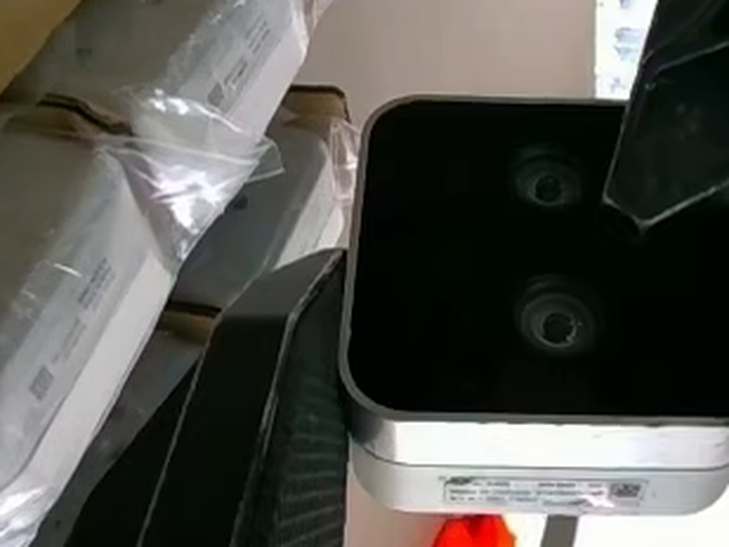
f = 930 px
I'd like to know the distance between pixel (x=560, y=333) and pixel (x=447, y=295). (Unit: cm)
1.2 cm

Give me the depth of pixel (x=93, y=538).
A: 2.1 cm
B: 6.6 cm
C: 3.7 cm
B

How far away does pixel (x=711, y=439) sit from the point where this was shot?
A: 8.6 cm
B: 4.6 cm
C: 16.0 cm
A

If you measured straight from pixel (x=93, y=538) to pixel (x=569, y=510) with a ruler, what would you get?
A: 9.5 cm
B: 5.2 cm
B

Check whether the distance from the camera to pixel (x=664, y=60) is below 5 cm.
A: Yes
B: No
B

